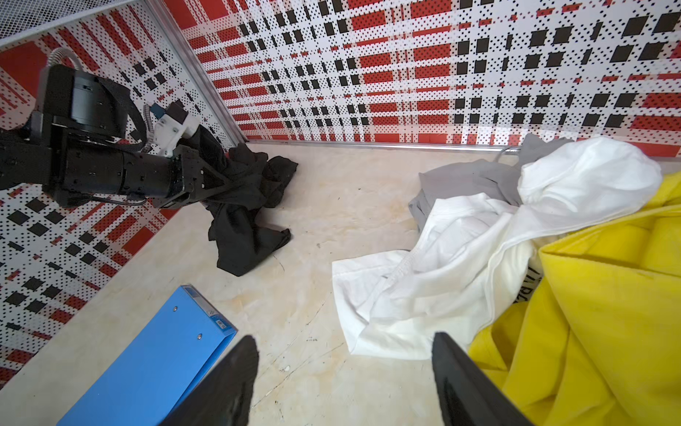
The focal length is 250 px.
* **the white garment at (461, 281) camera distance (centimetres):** 23.7
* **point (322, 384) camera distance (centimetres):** 31.2
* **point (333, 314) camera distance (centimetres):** 36.5
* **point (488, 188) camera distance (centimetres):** 38.3
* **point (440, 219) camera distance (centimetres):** 36.0
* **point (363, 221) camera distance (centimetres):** 46.1
